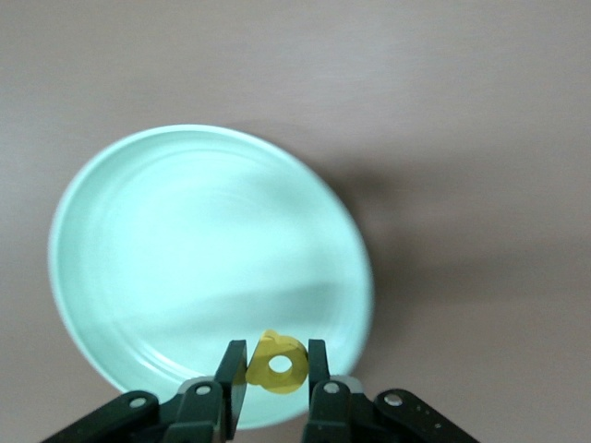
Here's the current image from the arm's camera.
Give me the range from the camera to point 406,168. Report lengths in centimetres. No need to be exact. Digits only.
20
Please report how much more distance separates the camera from point 123,334 than from point 159,423. Report lengths in centimetres. No need to be exact. Digits only.
14
Check the photo: how much farther is point 254,282 than point 418,73? Report lengths in centimetres. No need to be exact. Digits only.
3
